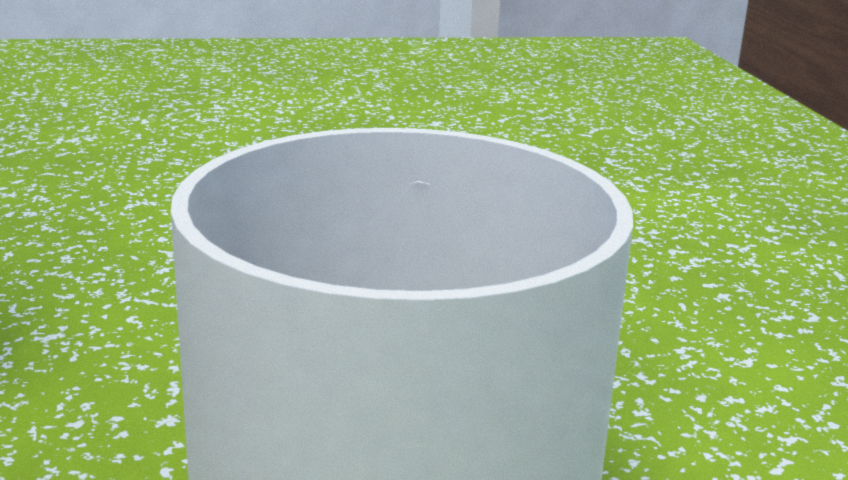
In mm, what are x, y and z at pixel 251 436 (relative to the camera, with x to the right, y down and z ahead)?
(-30, 35, 185)

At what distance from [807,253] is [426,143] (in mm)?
212

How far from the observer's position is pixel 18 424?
0.277m

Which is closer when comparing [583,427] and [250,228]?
[583,427]

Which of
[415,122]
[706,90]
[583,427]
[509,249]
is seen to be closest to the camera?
[583,427]

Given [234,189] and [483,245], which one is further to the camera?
[483,245]

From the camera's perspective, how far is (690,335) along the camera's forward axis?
0.335 metres

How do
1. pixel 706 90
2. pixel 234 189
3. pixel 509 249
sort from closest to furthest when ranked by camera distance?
pixel 234 189, pixel 509 249, pixel 706 90

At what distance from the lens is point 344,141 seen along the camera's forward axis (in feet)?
0.796

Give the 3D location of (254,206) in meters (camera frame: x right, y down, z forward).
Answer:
(-0.038, -0.007, 0.234)

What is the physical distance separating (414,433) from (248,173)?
0.080m

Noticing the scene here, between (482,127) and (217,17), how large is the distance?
1922mm

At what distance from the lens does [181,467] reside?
26.2 centimetres

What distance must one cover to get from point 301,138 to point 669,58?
0.488m

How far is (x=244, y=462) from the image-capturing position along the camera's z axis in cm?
18.9

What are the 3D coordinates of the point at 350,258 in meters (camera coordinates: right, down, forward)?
(-0.018, 0.004, 0.255)

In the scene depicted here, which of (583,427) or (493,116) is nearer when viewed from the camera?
(583,427)

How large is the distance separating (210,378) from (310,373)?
2.5 centimetres

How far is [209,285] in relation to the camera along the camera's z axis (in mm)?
181

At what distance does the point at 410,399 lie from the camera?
0.569ft

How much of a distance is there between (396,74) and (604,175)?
190 mm

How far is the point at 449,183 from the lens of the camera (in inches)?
9.77

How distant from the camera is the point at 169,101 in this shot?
552mm
